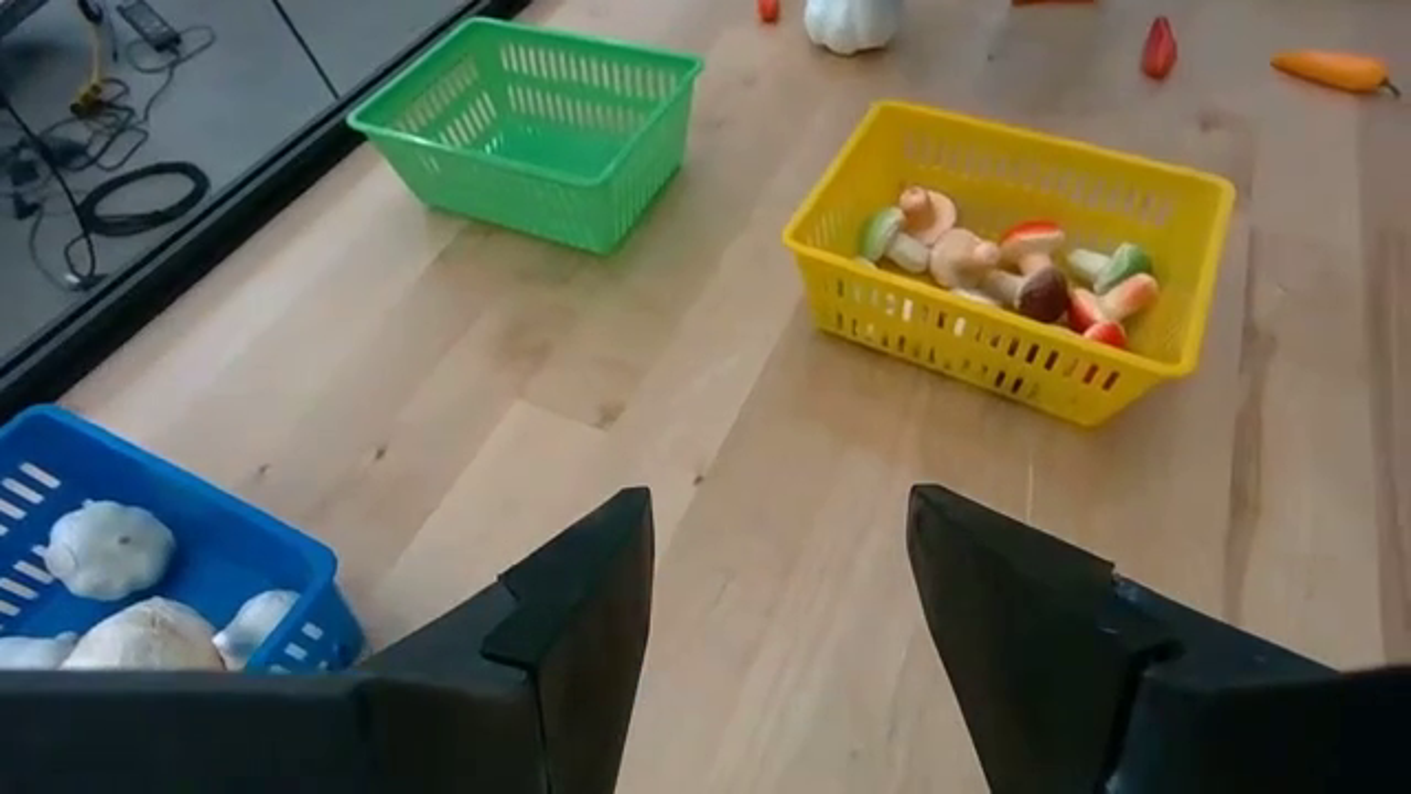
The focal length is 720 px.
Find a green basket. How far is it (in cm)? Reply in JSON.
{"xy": [525, 129], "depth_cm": 43.3}
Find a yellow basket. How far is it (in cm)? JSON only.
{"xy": [1017, 175], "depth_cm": 32.1}
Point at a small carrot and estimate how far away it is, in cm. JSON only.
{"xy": [1339, 69], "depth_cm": 40.3}
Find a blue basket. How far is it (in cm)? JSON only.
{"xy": [248, 554], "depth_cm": 25.1}
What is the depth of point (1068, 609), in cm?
6.7
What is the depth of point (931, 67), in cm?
44.9
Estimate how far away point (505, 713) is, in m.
0.055
